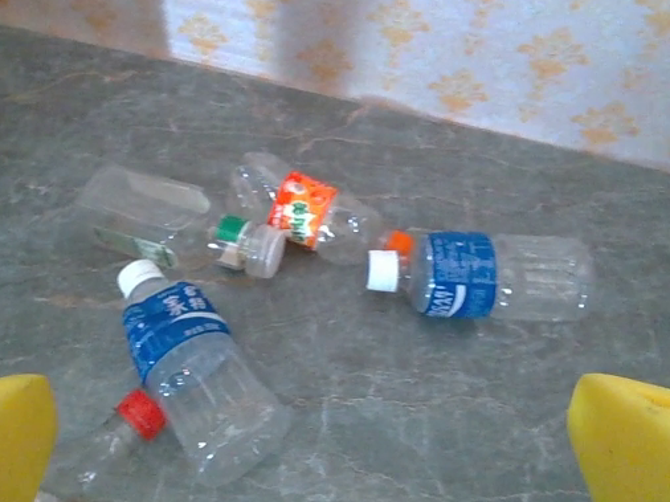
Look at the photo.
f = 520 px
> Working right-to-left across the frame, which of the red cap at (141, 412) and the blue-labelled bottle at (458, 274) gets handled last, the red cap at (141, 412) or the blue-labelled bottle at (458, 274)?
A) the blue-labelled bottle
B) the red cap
B)
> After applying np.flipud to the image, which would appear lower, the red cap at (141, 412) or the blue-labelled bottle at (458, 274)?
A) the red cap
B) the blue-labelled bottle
B)
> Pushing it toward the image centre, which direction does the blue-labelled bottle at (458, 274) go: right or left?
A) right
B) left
B)
